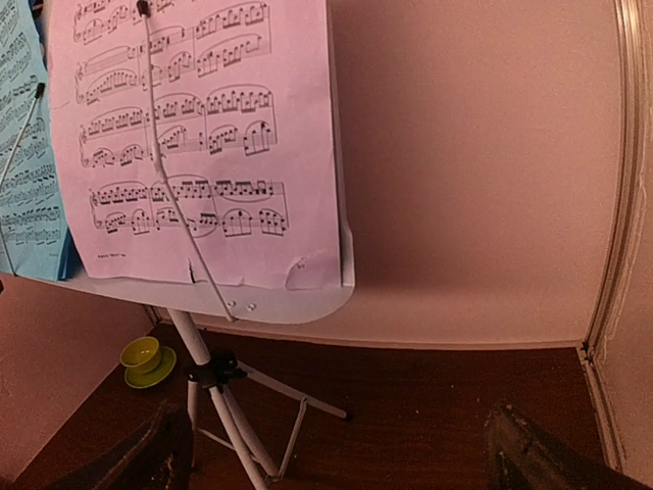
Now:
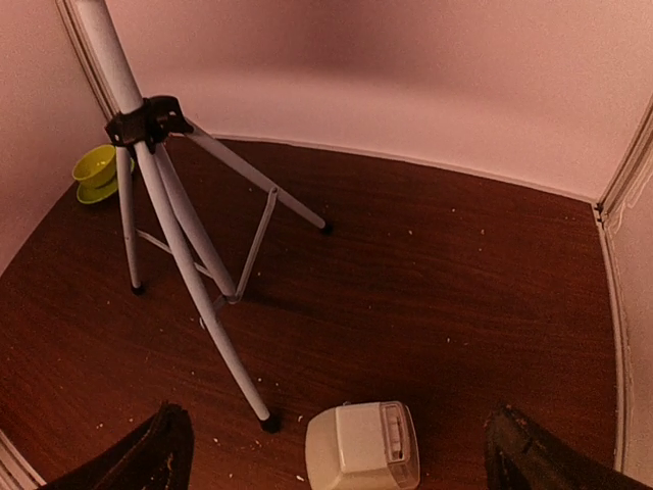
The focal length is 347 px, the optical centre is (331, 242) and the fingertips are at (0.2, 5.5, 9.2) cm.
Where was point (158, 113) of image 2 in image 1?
[223, 365]
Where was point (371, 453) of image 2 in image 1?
out of view
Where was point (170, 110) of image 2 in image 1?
[229, 360]
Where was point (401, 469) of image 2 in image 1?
out of view
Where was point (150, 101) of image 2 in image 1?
[215, 354]
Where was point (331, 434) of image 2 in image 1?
out of view
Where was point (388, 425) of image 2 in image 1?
out of view
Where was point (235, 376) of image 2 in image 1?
out of view
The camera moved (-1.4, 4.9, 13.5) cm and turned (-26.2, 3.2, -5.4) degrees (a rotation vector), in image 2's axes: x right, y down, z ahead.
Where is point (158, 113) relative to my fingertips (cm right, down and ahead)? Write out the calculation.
Match in image 1: (223, 365)
Lens distortion: too large to triangulate
Depth: about 21.8 cm
Right of the camera: about -12.5 cm
Down from the camera: about -9.3 cm
From the fingertips = (right, down, depth) - fingertips = (-12.5, -9.3, 21.8) - (0.2, 5.5, 9.2) = (-12.7, -14.8, 12.6) cm
Between the fingers? no
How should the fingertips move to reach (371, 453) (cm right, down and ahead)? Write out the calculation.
Match in image 1: out of view, so can't triangulate
Depth: about 15.7 cm
Right of the camera: about 2.1 cm
Down from the camera: about 11.0 cm
From the fingertips = (right, down, depth) - fingertips = (2.1, 11.0, 15.7) - (0.2, 5.5, 9.2) = (1.9, 5.5, 6.5) cm
Between the fingers? no
